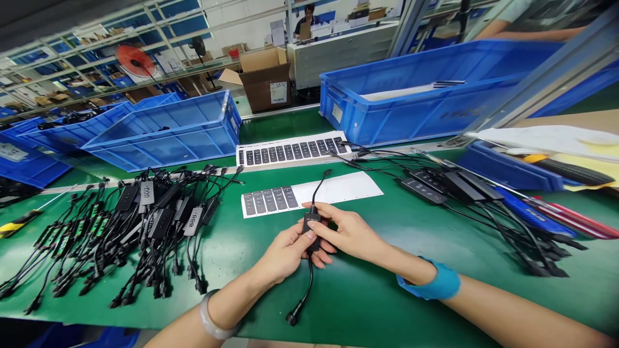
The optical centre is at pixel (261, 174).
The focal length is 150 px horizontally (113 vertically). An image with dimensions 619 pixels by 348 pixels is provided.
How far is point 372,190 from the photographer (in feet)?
1.09

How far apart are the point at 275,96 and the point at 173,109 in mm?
465

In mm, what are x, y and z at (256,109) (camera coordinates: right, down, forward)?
(-24, -432, 761)

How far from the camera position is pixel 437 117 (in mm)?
365

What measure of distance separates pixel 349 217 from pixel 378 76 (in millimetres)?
670

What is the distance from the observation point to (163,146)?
1.665 ft

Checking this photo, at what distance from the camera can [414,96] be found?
1.015 ft

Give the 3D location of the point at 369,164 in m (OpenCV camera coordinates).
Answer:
(0.269, -0.032, 0.380)

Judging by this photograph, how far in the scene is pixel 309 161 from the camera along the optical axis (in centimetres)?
43.0

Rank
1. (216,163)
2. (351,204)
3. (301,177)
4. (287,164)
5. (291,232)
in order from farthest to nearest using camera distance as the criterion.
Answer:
(216,163) > (287,164) > (301,177) > (351,204) > (291,232)

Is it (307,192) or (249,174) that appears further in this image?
(249,174)

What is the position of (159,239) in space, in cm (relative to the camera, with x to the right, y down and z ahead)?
(-21.2, 17.9, 31.8)

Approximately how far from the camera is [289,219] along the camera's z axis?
0.33 meters

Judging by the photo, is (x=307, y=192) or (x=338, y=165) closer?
(x=307, y=192)

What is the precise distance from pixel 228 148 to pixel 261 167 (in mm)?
159

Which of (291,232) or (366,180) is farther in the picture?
(366,180)

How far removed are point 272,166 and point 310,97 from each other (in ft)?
1.93

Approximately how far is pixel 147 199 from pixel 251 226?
0.818 feet

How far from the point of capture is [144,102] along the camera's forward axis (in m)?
1.38

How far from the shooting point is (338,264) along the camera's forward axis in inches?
10.11

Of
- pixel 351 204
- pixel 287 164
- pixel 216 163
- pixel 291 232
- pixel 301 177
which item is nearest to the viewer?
pixel 291 232

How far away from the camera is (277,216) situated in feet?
1.11

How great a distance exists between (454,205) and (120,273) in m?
0.68
